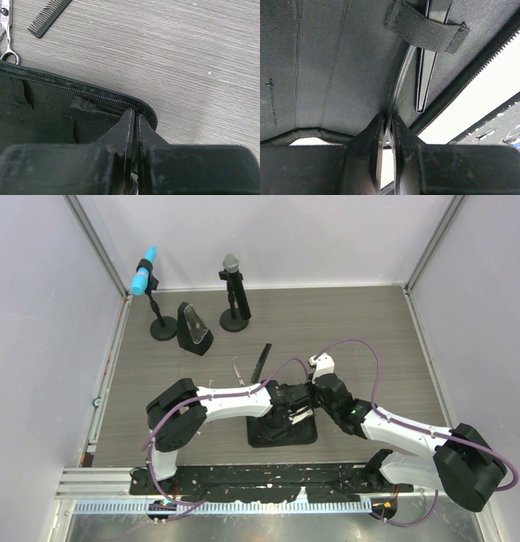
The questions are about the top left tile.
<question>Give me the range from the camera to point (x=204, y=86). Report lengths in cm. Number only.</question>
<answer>20.5</answer>
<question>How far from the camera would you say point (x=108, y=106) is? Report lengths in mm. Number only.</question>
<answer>188</answer>
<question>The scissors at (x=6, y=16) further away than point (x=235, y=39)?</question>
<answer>yes</answer>
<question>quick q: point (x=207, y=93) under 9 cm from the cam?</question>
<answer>no</answer>
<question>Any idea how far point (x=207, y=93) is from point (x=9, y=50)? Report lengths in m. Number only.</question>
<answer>0.258</answer>
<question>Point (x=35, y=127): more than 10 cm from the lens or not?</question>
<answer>yes</answer>
